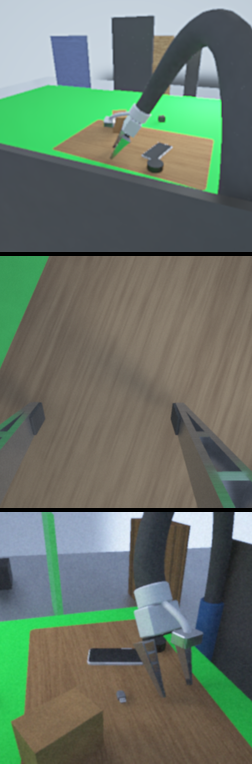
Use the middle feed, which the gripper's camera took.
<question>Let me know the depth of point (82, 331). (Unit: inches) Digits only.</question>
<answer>5.2</answer>
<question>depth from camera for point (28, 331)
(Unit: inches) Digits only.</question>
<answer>5.1</answer>
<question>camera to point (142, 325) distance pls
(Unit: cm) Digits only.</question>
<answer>13.4</answer>
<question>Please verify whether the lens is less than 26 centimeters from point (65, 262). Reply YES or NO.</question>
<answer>YES</answer>
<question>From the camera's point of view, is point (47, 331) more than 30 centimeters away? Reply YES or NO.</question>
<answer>NO</answer>
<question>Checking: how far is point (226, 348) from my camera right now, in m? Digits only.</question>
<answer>0.136</answer>
